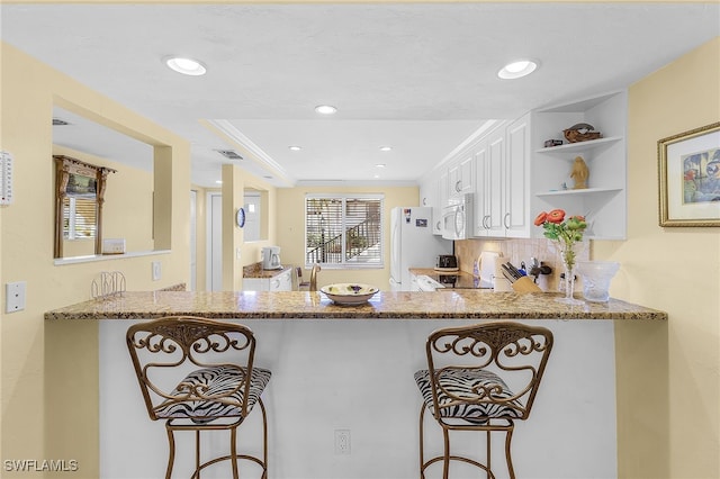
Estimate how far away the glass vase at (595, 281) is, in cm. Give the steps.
Edge pixels: (577, 268), (619, 268)
Actual size ≈ 20.6 cm
Size in the image = 619 - 577 = 42 px
Focal length ≈ 350 px
Depth = focal length · actual size / size in the image = 350 · 20.6 / 42 = 171.7 cm
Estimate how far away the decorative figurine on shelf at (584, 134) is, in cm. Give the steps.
Edge pixels: (564, 138), (600, 131)
Actual size ≈ 20.5 cm
Size in the image = √((600 - 564)² + (138 - 131)²) = 37 px
Depth = focal length · actual size / size in the image = 350 · 20.5 / 37 = 193.9 cm
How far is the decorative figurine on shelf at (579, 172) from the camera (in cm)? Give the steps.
Edge pixels: (579, 156), (579, 189)
Actual size ≈ 19.1 cm
Size in the image = 189 - 156 = 33 px
Depth = focal length · actual size / size in the image = 350 · 19.1 / 33 = 202.6 cm
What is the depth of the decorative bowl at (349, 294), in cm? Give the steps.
Edge pixels: (320, 290), (379, 290)
Actual size ≈ 28.2 cm
Size in the image = 379 - 320 = 59 px
Depth = focal length · actual size / size in the image = 350 · 28.2 / 59 = 167.3 cm
